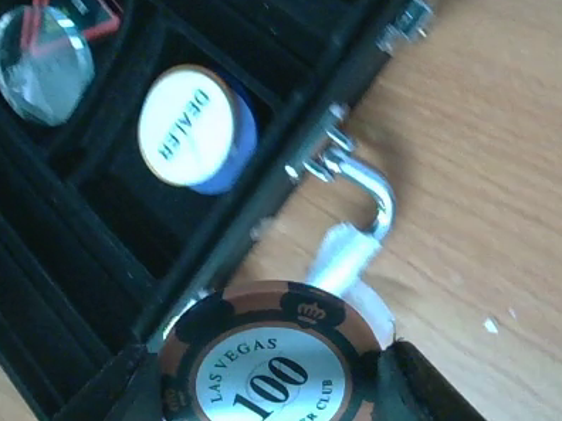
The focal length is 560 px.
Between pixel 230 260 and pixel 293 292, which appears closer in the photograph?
pixel 293 292

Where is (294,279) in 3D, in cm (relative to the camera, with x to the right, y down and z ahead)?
(0.6, 3.0, 24.4)

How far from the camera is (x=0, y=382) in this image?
338 millimetres

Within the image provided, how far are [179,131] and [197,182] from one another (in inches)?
0.92

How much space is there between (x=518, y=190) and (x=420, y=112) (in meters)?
0.046

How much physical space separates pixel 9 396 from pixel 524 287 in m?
0.296

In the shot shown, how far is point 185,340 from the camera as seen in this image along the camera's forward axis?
3.56 inches

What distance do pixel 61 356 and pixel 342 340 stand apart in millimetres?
238

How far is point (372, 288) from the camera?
227 mm

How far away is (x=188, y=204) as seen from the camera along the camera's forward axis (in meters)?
0.258

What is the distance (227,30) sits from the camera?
238 mm

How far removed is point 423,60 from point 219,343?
15.9 centimetres

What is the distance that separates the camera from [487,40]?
202 millimetres

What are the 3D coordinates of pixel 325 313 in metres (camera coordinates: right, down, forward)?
(0.007, 0.017, 0.091)

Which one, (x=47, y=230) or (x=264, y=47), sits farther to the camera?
(x=47, y=230)

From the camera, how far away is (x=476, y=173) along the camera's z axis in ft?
0.683

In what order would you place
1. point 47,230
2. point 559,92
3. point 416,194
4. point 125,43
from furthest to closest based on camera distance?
point 47,230 → point 125,43 → point 416,194 → point 559,92

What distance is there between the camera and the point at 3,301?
30.3cm

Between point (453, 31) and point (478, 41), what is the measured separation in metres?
0.010

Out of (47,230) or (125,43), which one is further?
(47,230)

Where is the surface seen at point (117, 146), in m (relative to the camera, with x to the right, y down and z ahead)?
(-0.081, -0.032, 0.270)

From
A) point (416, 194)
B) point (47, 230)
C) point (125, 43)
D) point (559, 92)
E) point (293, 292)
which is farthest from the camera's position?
point (47, 230)

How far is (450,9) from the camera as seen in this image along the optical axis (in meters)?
0.207
